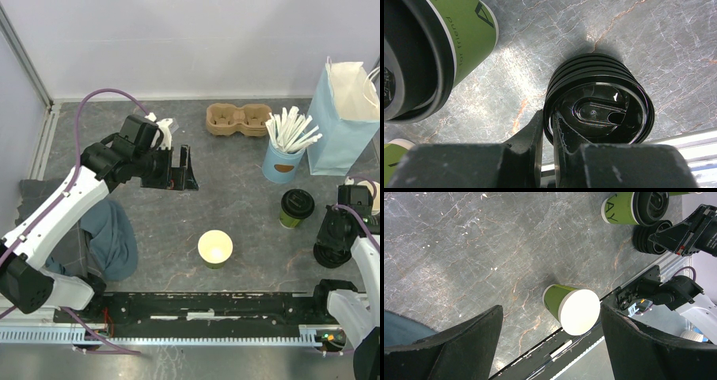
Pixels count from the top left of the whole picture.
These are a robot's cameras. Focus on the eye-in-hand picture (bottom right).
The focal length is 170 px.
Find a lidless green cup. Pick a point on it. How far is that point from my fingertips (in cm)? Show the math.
Where the fingertips would meet: pixel (551, 307), depth: about 14.9 cm
Lidless green cup: pixel (572, 310), depth: about 30.1 cm
Ahead = object depth - fingertip depth = 30.1 - 14.9 = 15.2 cm
Right of the fingertips: about 3.7 cm
Down from the fingertips: about 2.3 cm
Total distance = sqrt(ahead^2 + right^2 + down^2) = sqrt(15.2^2 + 3.7^2 + 2.3^2) = 15.8 cm
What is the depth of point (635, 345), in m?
0.09
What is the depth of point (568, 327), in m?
0.30
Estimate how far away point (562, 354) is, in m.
0.46
